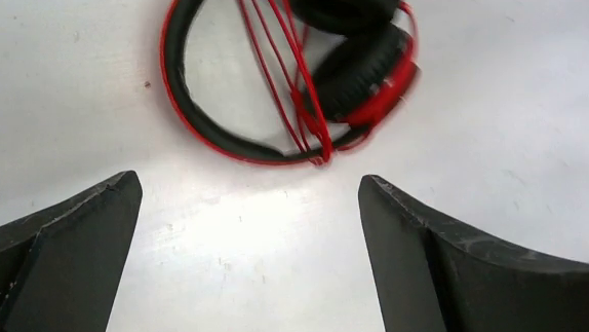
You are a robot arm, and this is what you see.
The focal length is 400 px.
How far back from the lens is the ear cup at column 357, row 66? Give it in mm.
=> 270mm
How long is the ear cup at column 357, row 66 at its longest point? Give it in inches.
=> 2.9in
